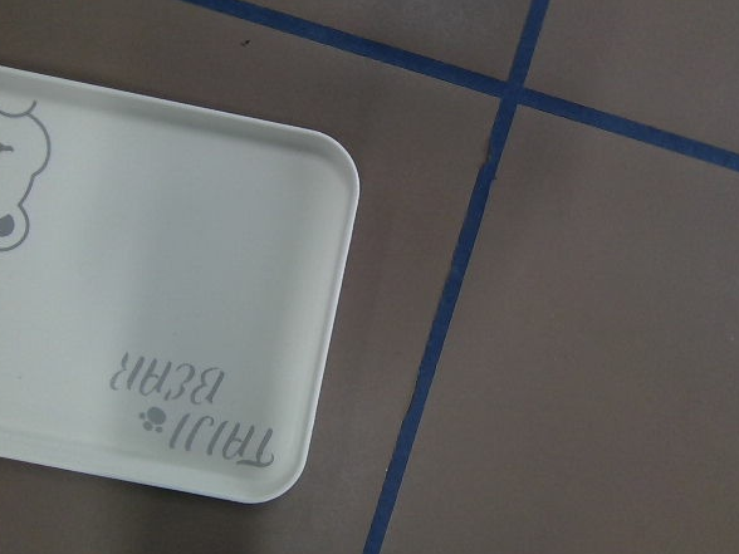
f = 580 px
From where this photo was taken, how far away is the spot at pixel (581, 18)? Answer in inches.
Estimated at 13.6 in.

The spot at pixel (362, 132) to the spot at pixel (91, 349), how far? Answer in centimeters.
Around 20.8 cm.

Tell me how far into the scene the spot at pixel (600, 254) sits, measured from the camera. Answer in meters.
About 0.356 m from the camera.

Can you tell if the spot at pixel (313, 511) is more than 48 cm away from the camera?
no

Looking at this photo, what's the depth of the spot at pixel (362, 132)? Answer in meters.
Estimated at 0.346 m.

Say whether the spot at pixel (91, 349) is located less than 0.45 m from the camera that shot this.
yes

